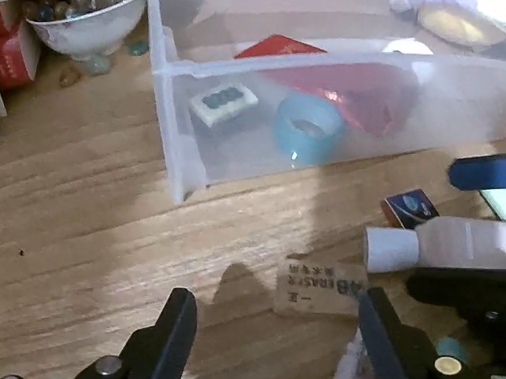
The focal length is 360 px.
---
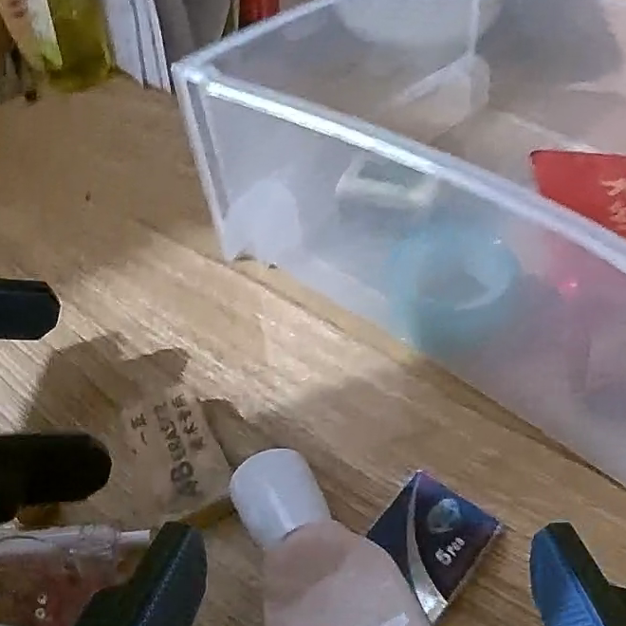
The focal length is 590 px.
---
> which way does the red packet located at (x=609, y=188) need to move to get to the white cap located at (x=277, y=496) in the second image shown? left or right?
left
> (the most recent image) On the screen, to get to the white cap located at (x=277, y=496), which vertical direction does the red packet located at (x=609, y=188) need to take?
down
